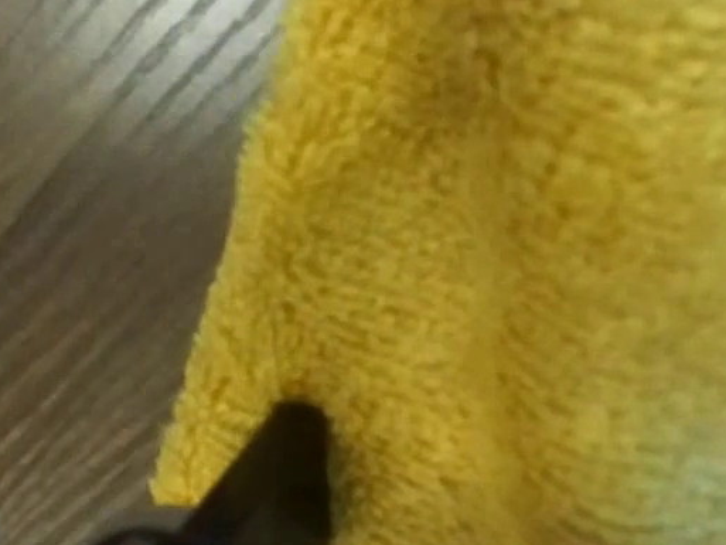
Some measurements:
Find the distance between the folded towel @ x=713, y=207 and the camera.
The folded towel @ x=713, y=207 is at a depth of 132 millimeters.
Find the distance between point x=443, y=23 and the camera.
Point x=443, y=23 is at a depth of 137 millimeters.
Find the distance between point x=647, y=405 and the camera.
Point x=647, y=405 is at a depth of 139 millimeters.
